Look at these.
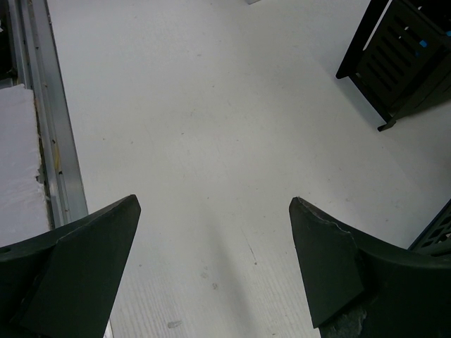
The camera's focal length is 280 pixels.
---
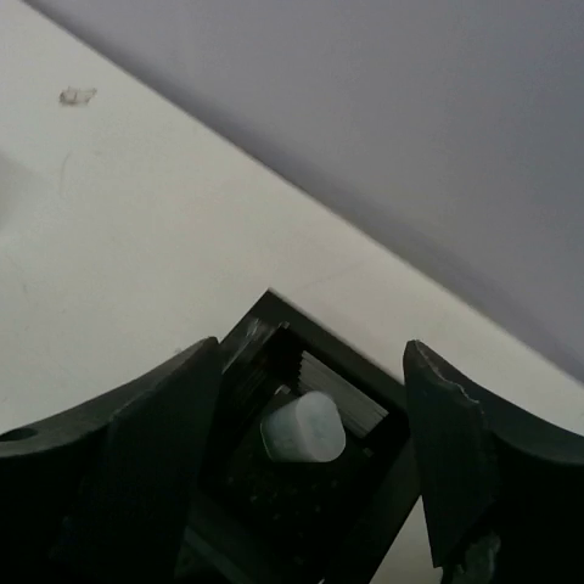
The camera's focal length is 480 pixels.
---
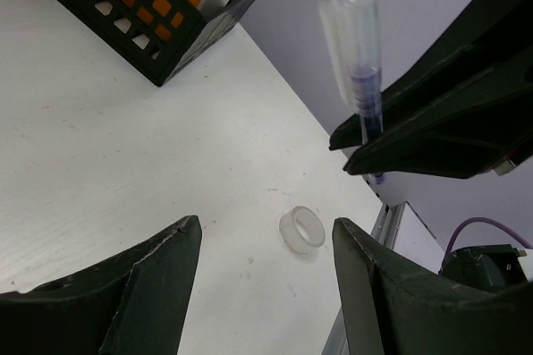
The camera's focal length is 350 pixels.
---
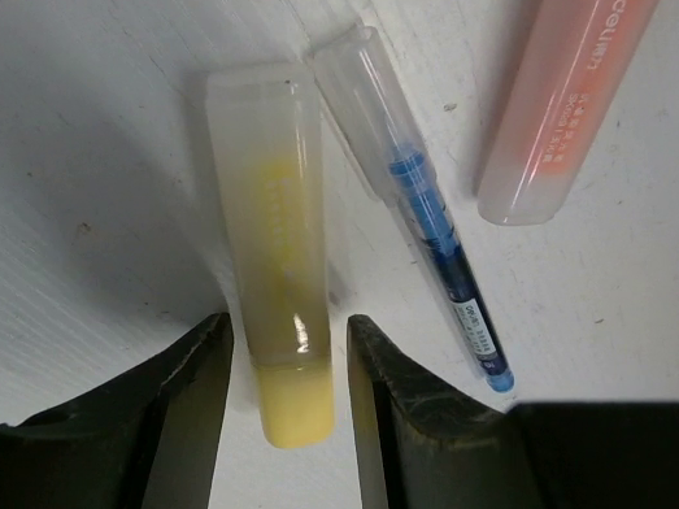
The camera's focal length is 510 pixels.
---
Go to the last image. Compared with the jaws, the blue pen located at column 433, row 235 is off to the right.
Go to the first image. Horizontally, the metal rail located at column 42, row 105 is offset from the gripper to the left.
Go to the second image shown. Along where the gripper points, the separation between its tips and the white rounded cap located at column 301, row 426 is 1.0 centimeters.
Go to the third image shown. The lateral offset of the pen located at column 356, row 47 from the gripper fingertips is 2.7 centimeters to the right.
